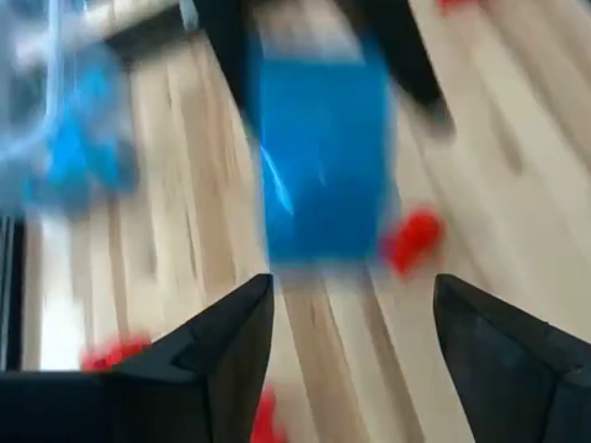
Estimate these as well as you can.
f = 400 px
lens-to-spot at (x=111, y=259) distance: 48.5 cm
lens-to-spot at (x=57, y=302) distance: 48.6 cm
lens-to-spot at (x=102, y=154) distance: 48.1 cm
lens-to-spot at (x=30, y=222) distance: 54.8 cm
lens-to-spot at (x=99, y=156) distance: 47.5 cm
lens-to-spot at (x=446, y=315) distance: 9.4 cm
